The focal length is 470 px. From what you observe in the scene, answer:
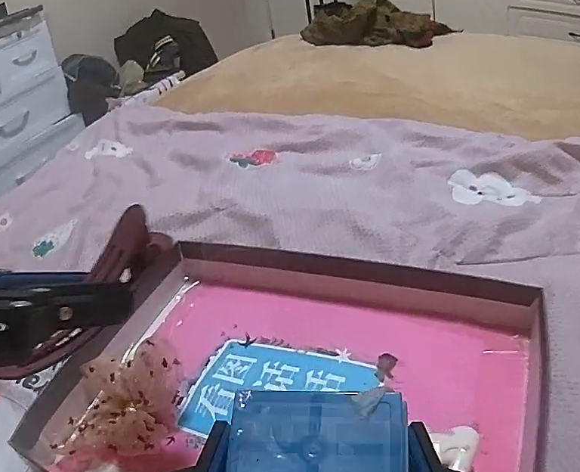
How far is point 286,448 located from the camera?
0.098m

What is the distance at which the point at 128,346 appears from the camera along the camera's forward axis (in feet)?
1.133

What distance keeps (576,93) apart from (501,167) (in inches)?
21.46

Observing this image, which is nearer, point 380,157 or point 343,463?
point 343,463

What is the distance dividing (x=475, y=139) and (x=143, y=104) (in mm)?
624

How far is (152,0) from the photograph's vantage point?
231.6 centimetres

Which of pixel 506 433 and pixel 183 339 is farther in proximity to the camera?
pixel 183 339

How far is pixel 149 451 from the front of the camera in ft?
0.834

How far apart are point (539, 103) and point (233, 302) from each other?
69.1cm

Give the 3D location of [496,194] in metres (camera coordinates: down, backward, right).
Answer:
(-0.049, -0.442, 0.209)

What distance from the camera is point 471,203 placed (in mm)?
430

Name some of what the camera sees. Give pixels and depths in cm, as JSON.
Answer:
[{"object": "blue case", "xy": [316, 455], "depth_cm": 9.6}]

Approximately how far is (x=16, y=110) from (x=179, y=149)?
1.075 meters

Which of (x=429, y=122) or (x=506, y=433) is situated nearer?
(x=506, y=433)

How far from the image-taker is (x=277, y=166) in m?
0.560

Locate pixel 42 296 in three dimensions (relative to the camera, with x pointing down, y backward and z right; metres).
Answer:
(0.019, -0.151, -0.090)

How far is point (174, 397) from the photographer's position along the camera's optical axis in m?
0.272

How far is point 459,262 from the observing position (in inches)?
14.27
